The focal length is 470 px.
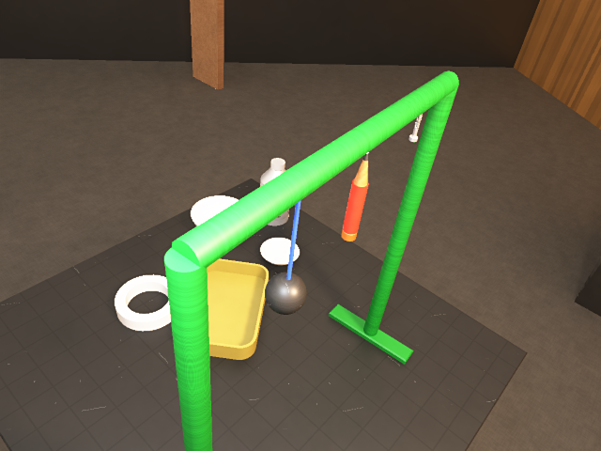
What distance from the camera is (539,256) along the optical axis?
7.971ft

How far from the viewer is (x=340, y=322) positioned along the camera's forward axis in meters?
0.87

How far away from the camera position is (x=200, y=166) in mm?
2741

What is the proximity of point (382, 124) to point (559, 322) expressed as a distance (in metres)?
2.04

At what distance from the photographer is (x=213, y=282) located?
0.91m

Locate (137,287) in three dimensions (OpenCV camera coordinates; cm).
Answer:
(-29.8, 11.4, 86.6)

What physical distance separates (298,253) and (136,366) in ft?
1.24

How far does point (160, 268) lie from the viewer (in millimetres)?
931

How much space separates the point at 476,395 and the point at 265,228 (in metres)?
0.53

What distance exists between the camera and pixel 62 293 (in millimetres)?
858

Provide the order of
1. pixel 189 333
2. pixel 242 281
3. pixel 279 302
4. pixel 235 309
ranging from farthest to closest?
1. pixel 242 281
2. pixel 235 309
3. pixel 279 302
4. pixel 189 333

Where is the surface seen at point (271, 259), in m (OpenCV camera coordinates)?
(-0.059, 0.071, 0.976)

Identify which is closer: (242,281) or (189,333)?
(189,333)

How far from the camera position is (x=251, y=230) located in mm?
313

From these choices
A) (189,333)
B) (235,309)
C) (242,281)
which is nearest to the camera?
(189,333)

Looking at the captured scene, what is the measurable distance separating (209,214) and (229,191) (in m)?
0.11

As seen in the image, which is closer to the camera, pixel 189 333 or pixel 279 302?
pixel 189 333

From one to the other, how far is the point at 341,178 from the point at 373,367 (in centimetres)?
206.0

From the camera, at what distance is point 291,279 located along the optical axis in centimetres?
43.5

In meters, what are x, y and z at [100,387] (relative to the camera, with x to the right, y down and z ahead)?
(-0.307, 0.248, 0.727)

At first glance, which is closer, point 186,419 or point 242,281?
point 186,419

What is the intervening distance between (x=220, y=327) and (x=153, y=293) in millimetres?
149

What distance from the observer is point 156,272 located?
3.027ft
